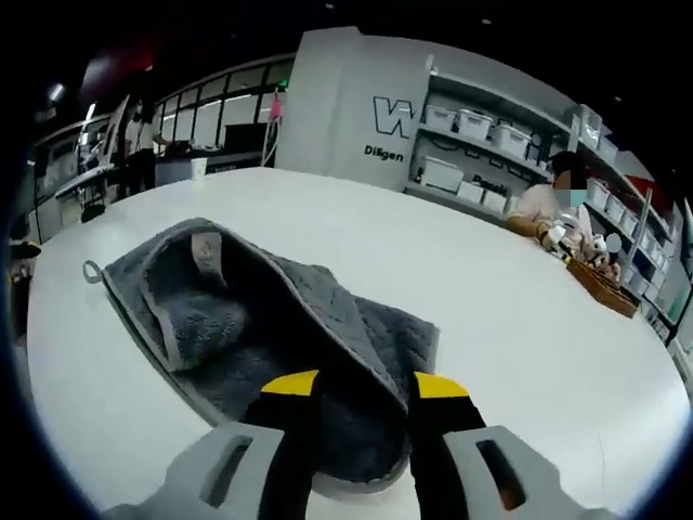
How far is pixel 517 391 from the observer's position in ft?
0.538

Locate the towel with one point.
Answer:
(206, 314)

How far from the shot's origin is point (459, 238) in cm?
55.9

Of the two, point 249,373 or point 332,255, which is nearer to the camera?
point 249,373

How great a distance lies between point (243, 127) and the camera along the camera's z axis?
8.916ft

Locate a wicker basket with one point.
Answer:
[601,287]

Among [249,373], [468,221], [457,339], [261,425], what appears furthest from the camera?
[468,221]

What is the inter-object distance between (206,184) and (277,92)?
2.440m

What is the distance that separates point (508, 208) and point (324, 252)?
7.633 ft

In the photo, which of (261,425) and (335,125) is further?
(335,125)

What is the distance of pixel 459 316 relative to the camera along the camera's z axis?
10.32 inches

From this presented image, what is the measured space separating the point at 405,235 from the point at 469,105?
2469 millimetres

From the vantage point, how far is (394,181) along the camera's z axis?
251.7cm

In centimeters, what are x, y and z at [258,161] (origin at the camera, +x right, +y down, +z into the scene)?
(-129.6, -139.4, 252.2)

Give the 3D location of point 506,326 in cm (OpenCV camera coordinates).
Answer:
(20.0, 7.7, 25.7)

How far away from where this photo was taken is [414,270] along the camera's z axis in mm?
349

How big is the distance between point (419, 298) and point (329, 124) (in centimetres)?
270.6

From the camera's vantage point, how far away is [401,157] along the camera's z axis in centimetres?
237.5

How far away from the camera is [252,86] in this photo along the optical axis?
273.9cm
